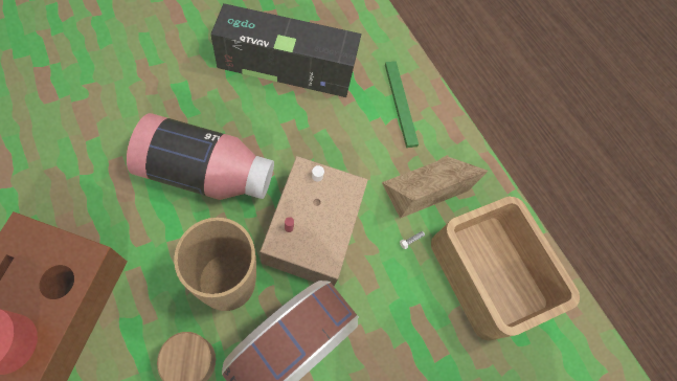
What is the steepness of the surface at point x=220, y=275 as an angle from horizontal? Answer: about 0°
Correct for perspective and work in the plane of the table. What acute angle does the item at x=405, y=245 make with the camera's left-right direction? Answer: about 31°
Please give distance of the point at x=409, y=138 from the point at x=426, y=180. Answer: about 0.049 m
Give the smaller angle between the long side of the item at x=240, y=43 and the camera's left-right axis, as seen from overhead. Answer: about 12°
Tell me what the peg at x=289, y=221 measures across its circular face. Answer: about 0.006 m
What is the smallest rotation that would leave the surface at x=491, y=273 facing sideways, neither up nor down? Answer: about 90°
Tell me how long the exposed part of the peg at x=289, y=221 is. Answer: about 0.015 m
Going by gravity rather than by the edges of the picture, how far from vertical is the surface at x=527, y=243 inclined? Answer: about 0°
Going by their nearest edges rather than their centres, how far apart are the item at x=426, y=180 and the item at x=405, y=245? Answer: about 0.016 m
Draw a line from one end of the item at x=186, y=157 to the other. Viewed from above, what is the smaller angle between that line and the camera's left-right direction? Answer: about 14°
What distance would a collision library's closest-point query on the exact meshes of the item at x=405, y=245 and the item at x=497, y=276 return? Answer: about 0.007 m
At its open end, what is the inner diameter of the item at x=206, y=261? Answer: about 0.043 m
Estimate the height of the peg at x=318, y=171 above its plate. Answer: about 0.009 m
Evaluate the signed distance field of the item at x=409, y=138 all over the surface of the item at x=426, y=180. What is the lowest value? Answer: about 0.018 m
